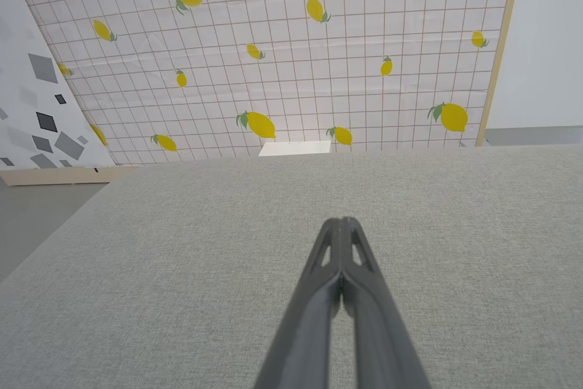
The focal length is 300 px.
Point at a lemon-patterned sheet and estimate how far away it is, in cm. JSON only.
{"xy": [208, 76], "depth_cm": 87.0}
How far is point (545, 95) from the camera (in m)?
0.994
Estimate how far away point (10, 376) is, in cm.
21.2
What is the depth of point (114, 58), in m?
0.857
